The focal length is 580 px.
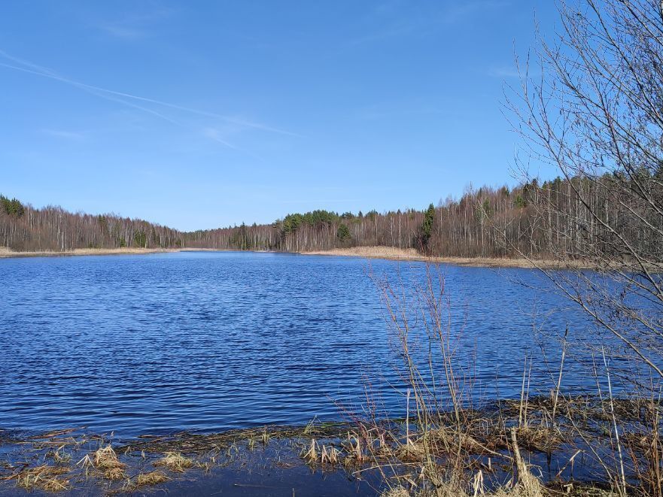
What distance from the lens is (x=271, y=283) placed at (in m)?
42.2

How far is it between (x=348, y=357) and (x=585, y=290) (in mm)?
10375

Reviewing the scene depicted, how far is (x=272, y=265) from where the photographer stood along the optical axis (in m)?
70.5

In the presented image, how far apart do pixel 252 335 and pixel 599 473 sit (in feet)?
44.0

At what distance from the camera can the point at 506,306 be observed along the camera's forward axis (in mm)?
25658

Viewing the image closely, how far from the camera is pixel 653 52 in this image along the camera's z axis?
4.49 m

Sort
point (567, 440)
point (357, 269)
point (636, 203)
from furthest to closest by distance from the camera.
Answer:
point (357, 269) → point (567, 440) → point (636, 203)

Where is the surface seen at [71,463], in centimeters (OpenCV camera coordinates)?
(-338, 280, 753)

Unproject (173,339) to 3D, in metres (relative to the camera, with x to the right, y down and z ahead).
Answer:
(-5.03, 2.90, 18.39)

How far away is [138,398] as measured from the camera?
1155cm

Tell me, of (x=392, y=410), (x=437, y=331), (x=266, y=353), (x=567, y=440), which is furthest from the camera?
(x=266, y=353)

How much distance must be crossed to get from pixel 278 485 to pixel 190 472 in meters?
1.20

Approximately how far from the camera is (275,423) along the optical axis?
9.82m

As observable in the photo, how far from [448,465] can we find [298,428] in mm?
3112

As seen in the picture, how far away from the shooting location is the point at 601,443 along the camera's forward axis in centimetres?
794

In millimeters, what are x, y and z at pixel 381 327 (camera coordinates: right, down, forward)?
(1751, 2789, 20311)

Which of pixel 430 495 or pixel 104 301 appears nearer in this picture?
pixel 430 495

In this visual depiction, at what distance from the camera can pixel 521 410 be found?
8216mm

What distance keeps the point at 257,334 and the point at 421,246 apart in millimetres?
11971

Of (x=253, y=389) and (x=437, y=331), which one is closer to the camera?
(x=437, y=331)

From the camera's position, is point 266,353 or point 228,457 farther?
point 266,353

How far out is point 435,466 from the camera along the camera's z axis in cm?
596

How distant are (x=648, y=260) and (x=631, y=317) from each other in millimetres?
680
